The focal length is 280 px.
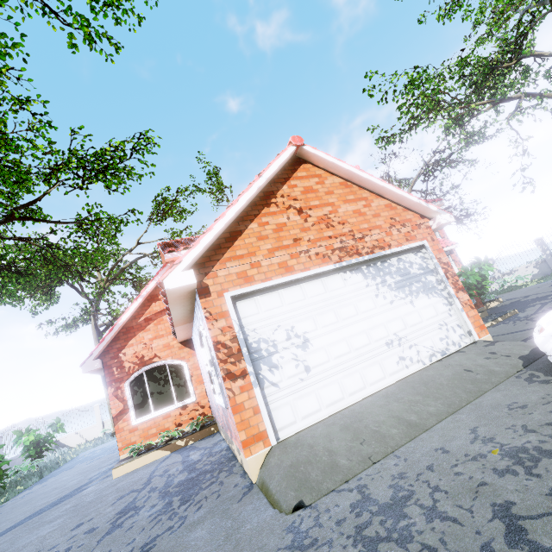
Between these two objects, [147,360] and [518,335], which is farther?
[147,360]

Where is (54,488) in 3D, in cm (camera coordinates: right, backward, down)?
(-730, -910, 701)

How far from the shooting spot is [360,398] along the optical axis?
508 centimetres

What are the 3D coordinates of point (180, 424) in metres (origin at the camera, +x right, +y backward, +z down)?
(-3.15, -9.12, 4.92)

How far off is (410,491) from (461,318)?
492cm

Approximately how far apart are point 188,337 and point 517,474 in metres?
9.02

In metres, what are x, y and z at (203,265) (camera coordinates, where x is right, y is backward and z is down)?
(-1.32, -4.99, -0.19)

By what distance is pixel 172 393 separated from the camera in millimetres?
9398

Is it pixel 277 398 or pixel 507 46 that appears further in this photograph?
pixel 507 46

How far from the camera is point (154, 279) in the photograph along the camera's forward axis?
1023cm

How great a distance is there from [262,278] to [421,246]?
4.28m

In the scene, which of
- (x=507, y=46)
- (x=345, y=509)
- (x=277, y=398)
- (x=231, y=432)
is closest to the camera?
(x=345, y=509)

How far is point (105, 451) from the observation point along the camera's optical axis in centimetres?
1352

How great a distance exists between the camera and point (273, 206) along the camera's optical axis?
19.3 feet

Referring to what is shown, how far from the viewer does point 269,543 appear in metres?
2.66

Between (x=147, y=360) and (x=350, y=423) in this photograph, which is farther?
(x=147, y=360)

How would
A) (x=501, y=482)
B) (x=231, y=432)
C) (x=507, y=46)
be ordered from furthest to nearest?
(x=507, y=46) > (x=231, y=432) > (x=501, y=482)

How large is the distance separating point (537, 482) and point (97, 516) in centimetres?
675

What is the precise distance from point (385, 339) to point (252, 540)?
4.03 metres

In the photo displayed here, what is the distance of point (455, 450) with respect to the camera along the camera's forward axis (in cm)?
304

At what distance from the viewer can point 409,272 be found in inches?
255

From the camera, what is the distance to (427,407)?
4199 millimetres

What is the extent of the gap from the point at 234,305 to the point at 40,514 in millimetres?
7368
